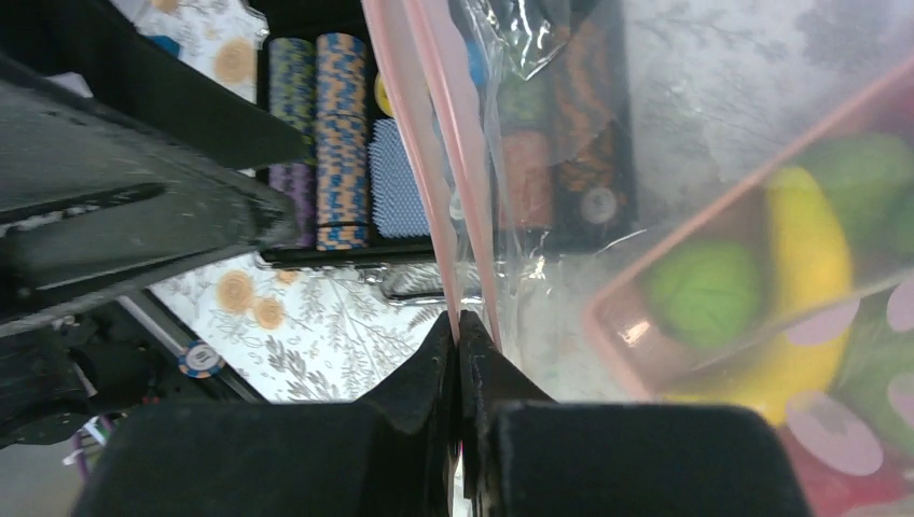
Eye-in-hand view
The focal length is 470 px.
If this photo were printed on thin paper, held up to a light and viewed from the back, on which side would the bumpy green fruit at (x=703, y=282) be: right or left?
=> Left.
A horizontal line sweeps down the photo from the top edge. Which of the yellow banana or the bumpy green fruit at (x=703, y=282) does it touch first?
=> The bumpy green fruit.
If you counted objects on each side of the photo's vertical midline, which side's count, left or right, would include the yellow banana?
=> Right.
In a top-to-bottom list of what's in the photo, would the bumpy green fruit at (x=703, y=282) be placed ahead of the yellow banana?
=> Yes.
